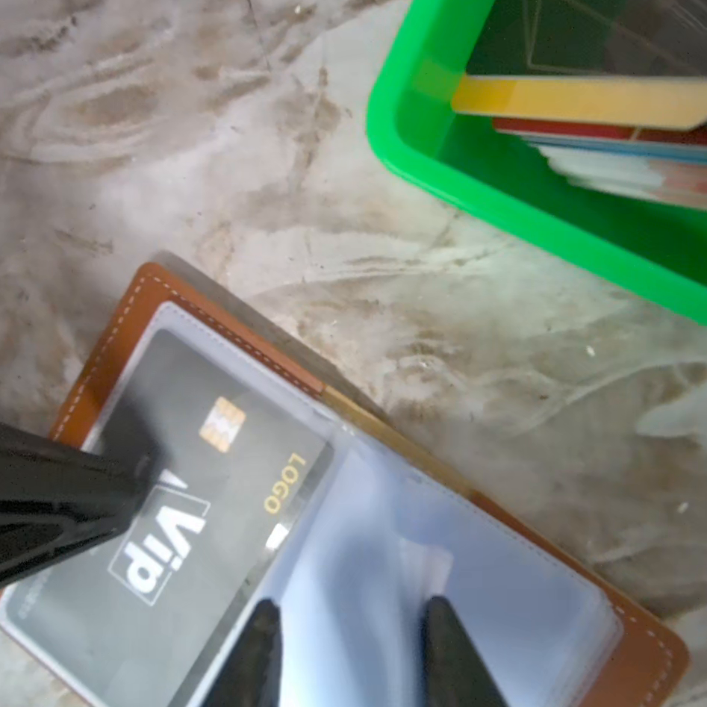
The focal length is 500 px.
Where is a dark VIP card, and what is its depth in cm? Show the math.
Position in the image: (132, 613)
Endpoints: (78, 683), (247, 387)
Apparent span = √((247 - 78)² + (683 - 387)²) = 341 px
Actual span ≈ 8.5 cm
Depth = focal length · actual span / apparent span = 500 · 8.5 / 341 = 12.5 cm
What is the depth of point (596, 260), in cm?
8.5
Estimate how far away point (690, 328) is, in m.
0.120
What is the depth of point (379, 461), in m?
0.124
